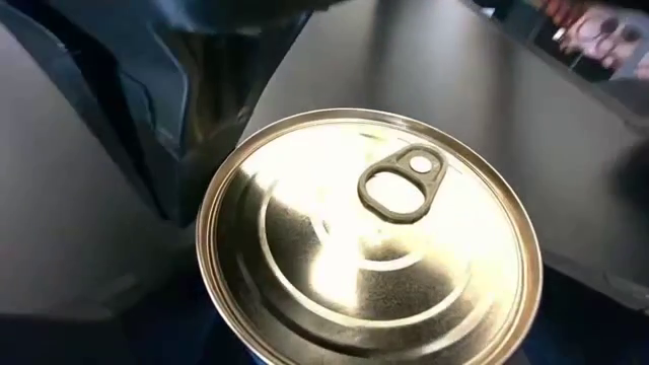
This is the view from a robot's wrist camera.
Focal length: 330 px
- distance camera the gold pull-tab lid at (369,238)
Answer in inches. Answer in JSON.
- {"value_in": 3.3}
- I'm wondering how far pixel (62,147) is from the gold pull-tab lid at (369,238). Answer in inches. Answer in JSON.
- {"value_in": 6.1}
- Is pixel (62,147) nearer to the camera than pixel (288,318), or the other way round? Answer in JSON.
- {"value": "pixel (288,318)"}
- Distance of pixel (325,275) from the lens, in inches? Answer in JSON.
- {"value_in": 3.1}
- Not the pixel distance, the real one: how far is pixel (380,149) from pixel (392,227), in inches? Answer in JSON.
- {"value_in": 1.0}
